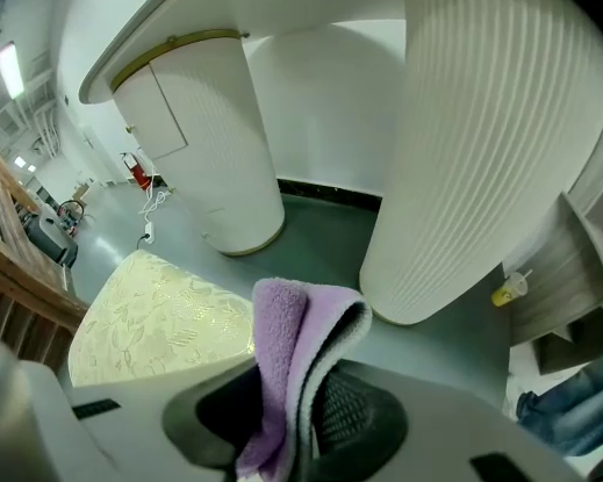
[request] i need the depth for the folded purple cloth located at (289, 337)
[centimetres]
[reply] Roughly 7.5 centimetres.
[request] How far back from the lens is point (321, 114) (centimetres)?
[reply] Depth: 62.1 centimetres.
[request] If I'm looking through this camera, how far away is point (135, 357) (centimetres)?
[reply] 10.3 centimetres from the camera.
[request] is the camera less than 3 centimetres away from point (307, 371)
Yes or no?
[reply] No
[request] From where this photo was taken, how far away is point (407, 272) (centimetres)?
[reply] Estimated at 32.2 centimetres.
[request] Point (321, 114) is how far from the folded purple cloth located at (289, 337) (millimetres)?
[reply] That's roughly 770 millimetres.
